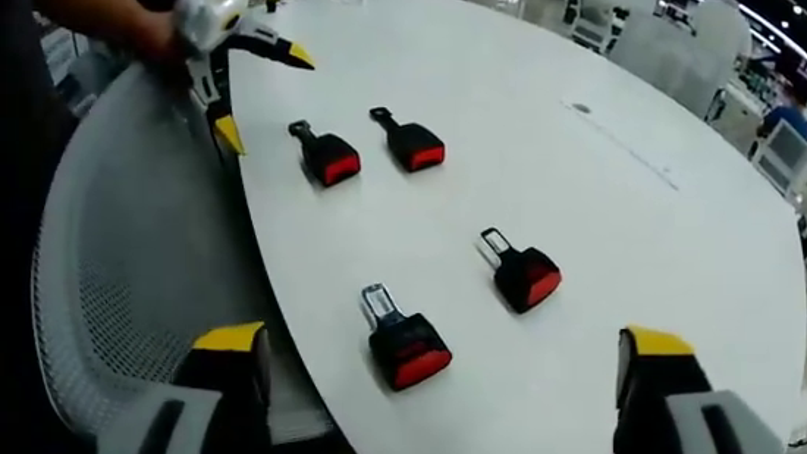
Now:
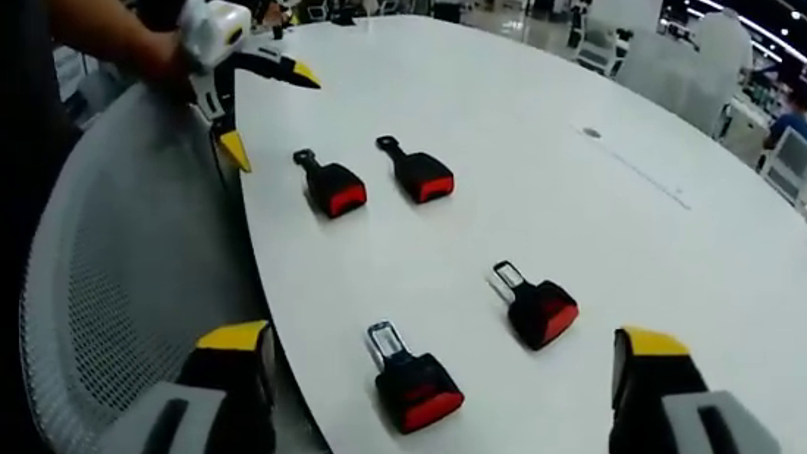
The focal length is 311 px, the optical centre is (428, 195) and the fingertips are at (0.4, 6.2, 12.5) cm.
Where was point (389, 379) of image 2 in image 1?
[381, 339]
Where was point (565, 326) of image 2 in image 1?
[549, 292]
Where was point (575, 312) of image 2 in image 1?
[558, 278]
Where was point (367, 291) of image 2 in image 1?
[360, 255]
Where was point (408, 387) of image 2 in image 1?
[400, 346]
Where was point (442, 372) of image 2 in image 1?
[432, 331]
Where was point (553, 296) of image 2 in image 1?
[538, 262]
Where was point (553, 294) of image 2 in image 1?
[538, 260]
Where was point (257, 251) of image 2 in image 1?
[255, 225]
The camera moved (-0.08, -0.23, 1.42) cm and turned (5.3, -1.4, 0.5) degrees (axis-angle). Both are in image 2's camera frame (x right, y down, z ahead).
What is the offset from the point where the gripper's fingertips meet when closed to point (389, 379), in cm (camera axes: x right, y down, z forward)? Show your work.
Same point in image 1: (381, 339)
Lens distortion: too large to triangulate
Depth by eye ≈ 18.4 cm
Right of the camera ≈ -2.6 cm
Down from the camera ≈ 12.5 cm
From the fingertips = (right, down, depth) - fingertips = (-2.6, 12.5, 18.4) - (0.4, 6.2, 12.5) = (-3.0, 6.3, 5.9) cm
Between the fingers? no
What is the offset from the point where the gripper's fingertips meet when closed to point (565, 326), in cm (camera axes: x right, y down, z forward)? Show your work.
Same point in image 1: (549, 292)
Lens distortion: too large to triangulate
Depth by eye ≈ 22.5 cm
Right of the camera ≈ 11.5 cm
Down from the camera ≈ 11.0 cm
From the fingertips = (right, down, depth) - fingertips = (11.5, 11.0, 22.5) - (0.4, 6.2, 12.5) = (11.1, 4.8, 10.0) cm
Between the fingers? no
